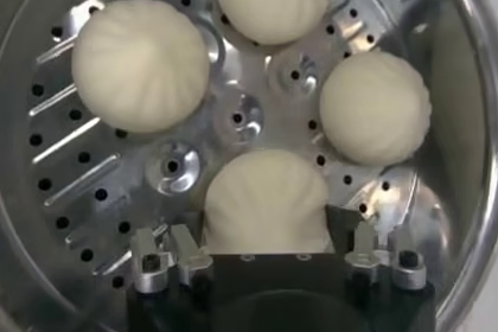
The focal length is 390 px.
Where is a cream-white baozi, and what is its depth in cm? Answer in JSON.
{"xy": [141, 53], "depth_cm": 18.9}
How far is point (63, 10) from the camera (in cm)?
22.8
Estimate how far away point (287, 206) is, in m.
0.230
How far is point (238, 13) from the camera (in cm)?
23.5
